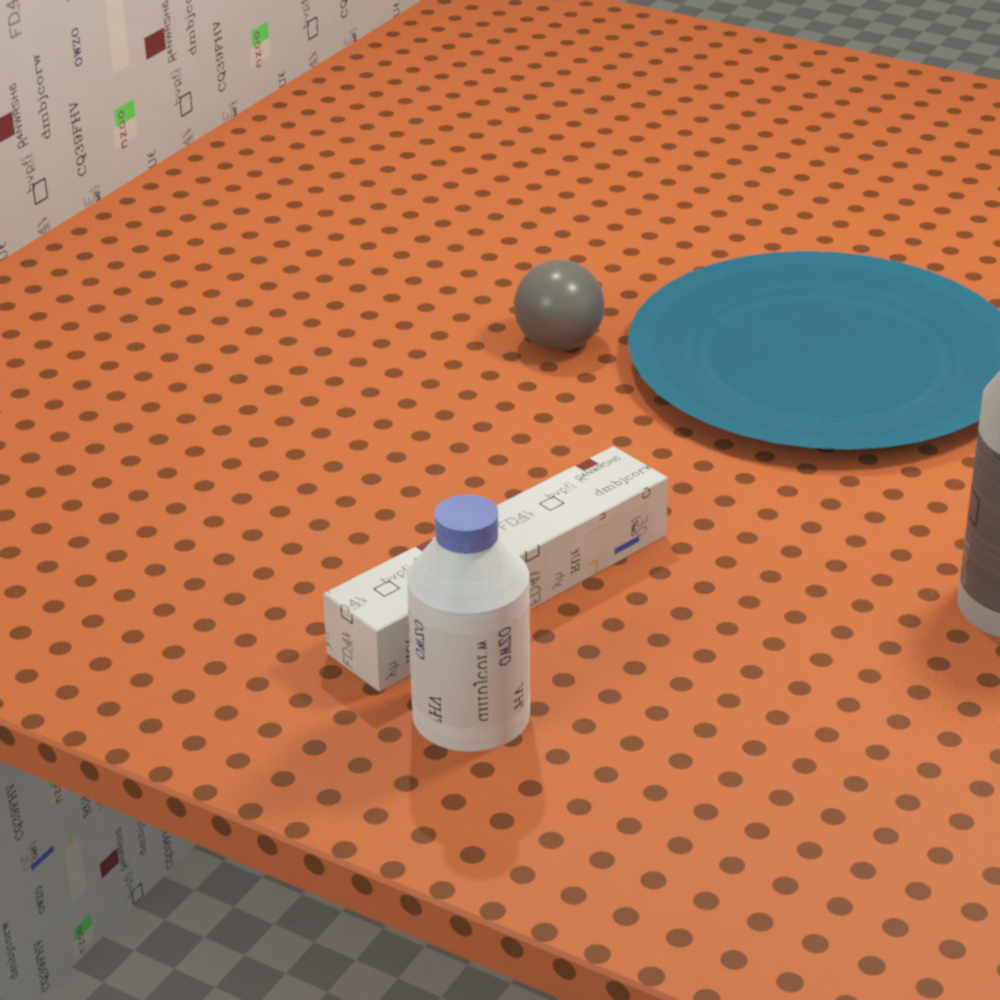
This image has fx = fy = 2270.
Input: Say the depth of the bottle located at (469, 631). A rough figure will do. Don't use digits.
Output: one hundred seven centimetres
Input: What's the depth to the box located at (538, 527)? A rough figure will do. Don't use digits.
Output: one hundred twenty centimetres
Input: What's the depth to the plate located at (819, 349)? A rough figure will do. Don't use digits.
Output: one hundred forty-two centimetres
